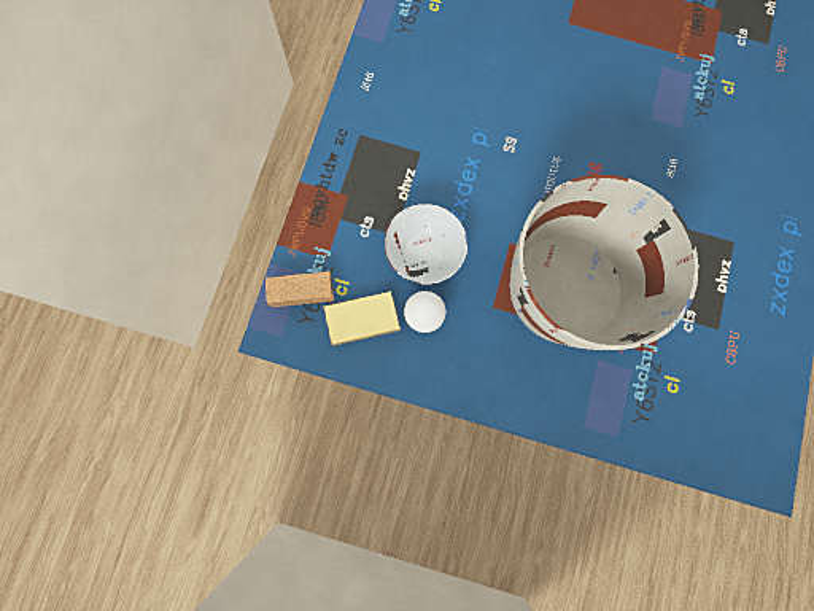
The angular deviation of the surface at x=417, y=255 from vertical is 89 deg.
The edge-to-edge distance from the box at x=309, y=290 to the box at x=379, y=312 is 6 millimeters.
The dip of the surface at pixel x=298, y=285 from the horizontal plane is 0 deg.
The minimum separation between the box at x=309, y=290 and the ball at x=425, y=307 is 77 millimeters.
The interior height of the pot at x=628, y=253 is 111 millimeters.
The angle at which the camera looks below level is 79 deg.
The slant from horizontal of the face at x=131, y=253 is 90 deg.
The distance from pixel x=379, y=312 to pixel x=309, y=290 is 76 millimeters.
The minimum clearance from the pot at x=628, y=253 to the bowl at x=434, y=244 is 48 millimeters.
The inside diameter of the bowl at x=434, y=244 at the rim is 84 millimeters.
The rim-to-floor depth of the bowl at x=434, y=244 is 29 millimeters.
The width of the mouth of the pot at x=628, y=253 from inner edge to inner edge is 153 millimeters.
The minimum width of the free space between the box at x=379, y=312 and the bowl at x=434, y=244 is 23 millimeters.
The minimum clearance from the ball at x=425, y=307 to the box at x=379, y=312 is 8 millimeters.
